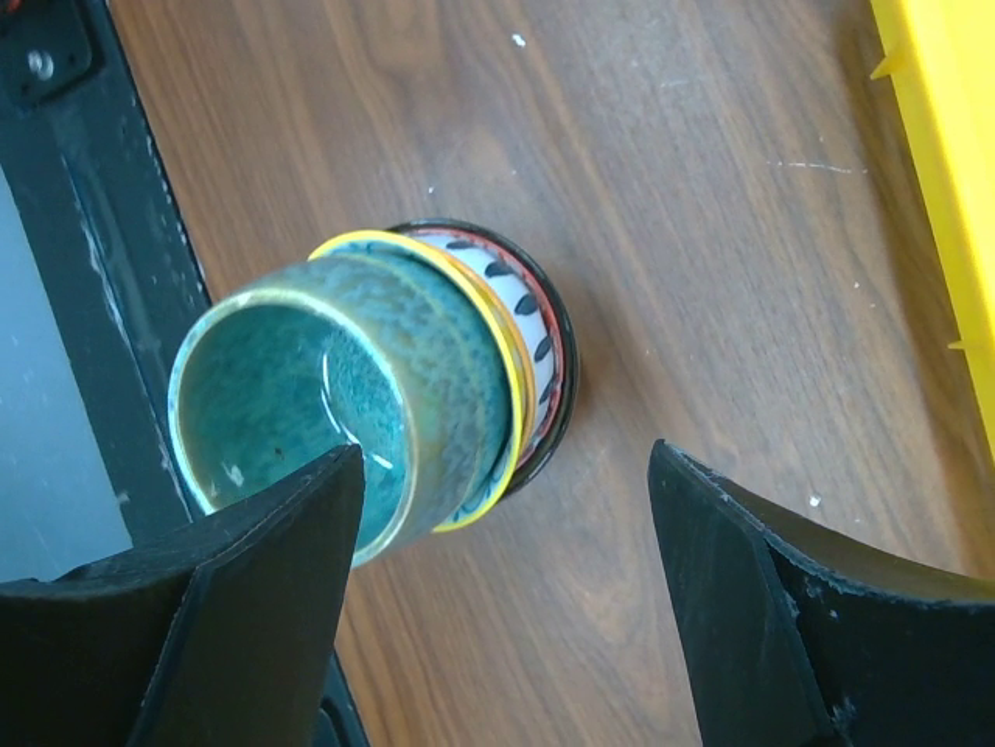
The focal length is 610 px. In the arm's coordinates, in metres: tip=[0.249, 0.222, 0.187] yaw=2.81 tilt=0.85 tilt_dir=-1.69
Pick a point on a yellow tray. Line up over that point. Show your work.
Yellow tray: at (938, 42)
Going straight down, the gripper lands at: (567, 414)
Offset right in the picture ≈ 0.132 m
Offset up in the picture ≈ 0.136 m
Picture right, in the arm's axes = (cos(yaw), sin(yaw)) = (cos(2.81), sin(2.81)) = (-0.946, 0.326)
Picture up, in the arm's axes = (-sin(yaw), cos(yaw)) = (-0.326, -0.946)
Move = offset right × picture right + offset up × picture up = 0.132 × (-0.946, 0.326) + 0.136 × (-0.326, -0.946) = (-0.169, -0.086) m
Goal = tip + move = (0.249, 0.222) + (-0.169, -0.086) = (0.080, 0.136) m
Distance to move = √((-0.169)² + (-0.086)²) = 0.190 m
Lined up already (within 0.02 m)? 0.190 ≥ 0.02, so no
